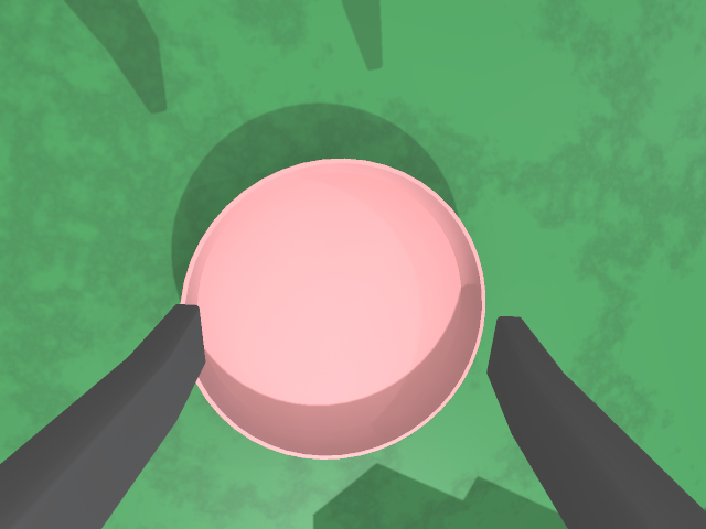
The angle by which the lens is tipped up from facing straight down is 15 degrees.
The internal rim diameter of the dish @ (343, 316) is 10 centimetres.
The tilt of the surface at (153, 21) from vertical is 90 degrees.
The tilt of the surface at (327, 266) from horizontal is 0 degrees.
